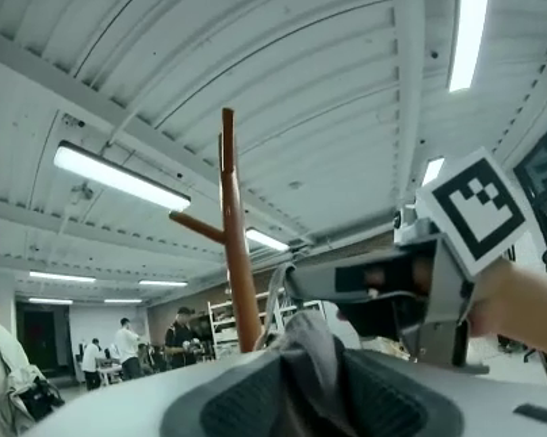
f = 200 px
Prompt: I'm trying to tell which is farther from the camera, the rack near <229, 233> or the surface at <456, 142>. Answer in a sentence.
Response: Between the rack near <229, 233> and the surface at <456, 142>, the more distant from the lens is the surface at <456, 142>.

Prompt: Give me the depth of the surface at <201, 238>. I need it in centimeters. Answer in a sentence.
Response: The estimated depth of the surface at <201, 238> from the camera is 335 cm.

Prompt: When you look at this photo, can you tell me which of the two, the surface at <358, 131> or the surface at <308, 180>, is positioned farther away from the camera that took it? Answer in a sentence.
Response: From the camera's viewpoint, the farther of the surface at <358, 131> and the surface at <308, 180> is the surface at <308, 180>.

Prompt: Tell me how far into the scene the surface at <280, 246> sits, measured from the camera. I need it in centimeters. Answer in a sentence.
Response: The distance between the camera and the surface at <280, 246> comes out to 330 cm.

